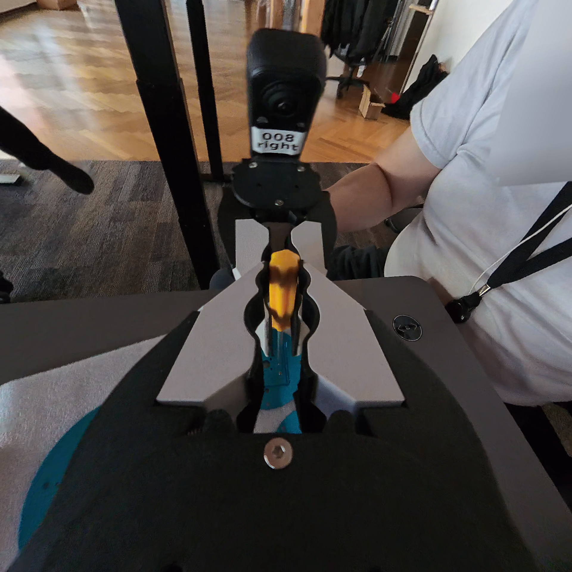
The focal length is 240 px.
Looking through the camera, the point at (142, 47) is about 0.4 m away.
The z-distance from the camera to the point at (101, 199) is 1.4 m.
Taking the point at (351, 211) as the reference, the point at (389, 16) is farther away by 2.1 m.
